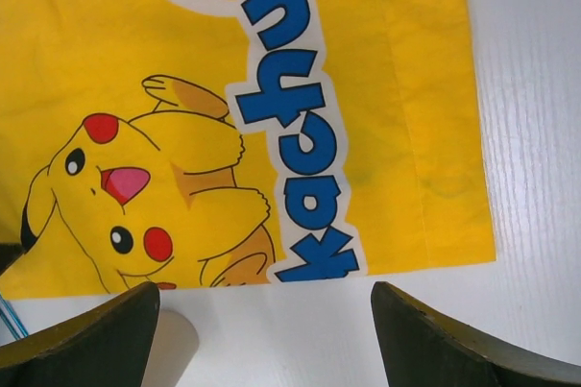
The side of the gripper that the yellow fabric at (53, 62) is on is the left.
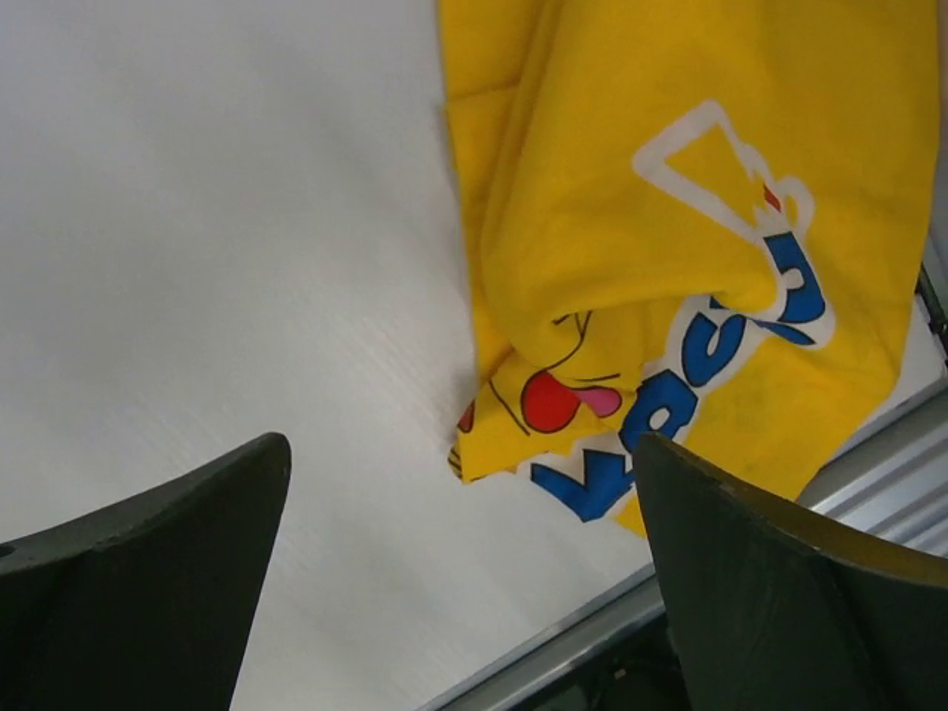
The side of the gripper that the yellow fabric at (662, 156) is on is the right.
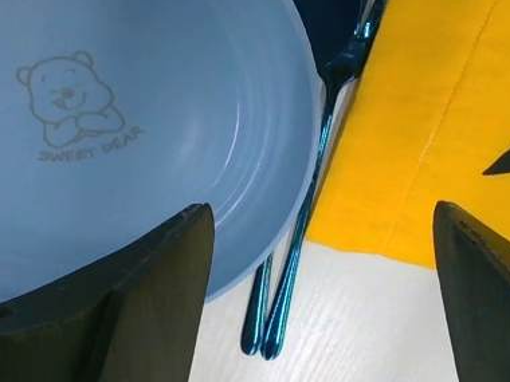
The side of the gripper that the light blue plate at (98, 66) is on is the left.
